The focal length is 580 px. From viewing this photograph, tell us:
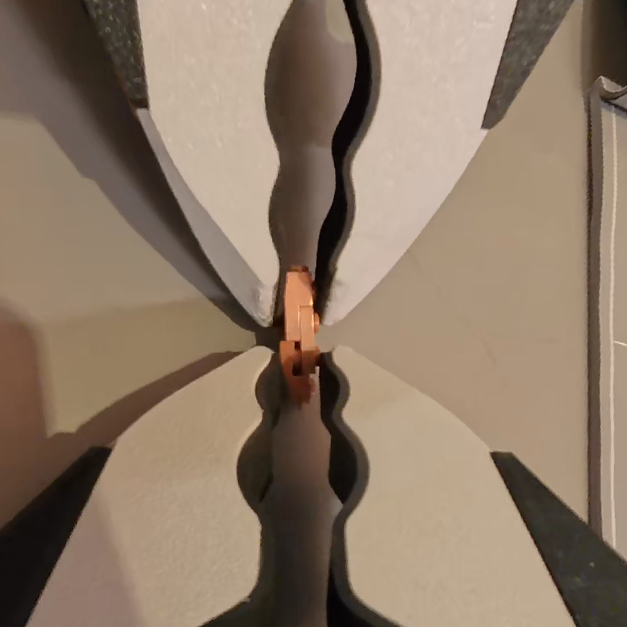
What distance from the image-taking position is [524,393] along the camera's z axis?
18.4cm

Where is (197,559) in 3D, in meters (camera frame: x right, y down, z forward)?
(-0.015, 0.032, 0.072)

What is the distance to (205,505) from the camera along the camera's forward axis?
8.1 centimetres

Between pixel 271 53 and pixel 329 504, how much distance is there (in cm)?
10.2

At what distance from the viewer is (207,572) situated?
2.75 inches

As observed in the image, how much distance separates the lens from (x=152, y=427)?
97mm

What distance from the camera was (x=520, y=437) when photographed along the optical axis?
0.18 metres

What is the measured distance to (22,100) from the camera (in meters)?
0.15

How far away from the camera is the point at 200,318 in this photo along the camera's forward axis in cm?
14.9

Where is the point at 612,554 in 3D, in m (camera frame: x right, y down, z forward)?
(0.040, 0.033, 0.075)

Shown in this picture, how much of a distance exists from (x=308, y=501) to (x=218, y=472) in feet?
0.21

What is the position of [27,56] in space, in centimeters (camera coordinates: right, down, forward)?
(-7.0, -6.0, 15.2)

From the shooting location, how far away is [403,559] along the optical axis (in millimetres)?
73

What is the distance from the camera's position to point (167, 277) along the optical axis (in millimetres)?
149
